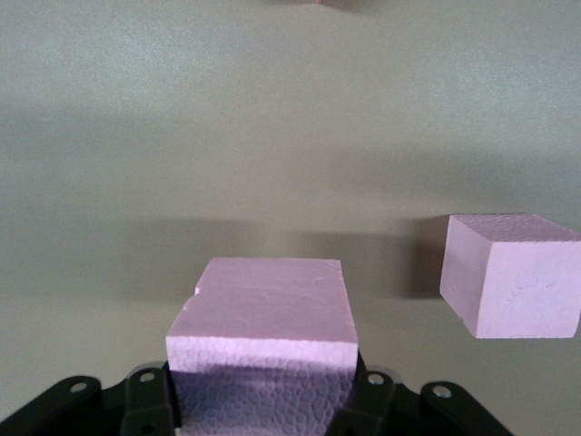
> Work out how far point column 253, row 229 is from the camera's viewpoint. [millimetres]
Roughly 257 mm
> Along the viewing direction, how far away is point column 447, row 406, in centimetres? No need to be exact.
Roughly 10 cm
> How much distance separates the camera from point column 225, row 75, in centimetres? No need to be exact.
Roughly 23 cm
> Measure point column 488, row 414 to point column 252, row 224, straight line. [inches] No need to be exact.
Roughly 7 in
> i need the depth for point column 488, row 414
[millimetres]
Roughly 96 mm
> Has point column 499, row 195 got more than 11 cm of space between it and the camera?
Yes
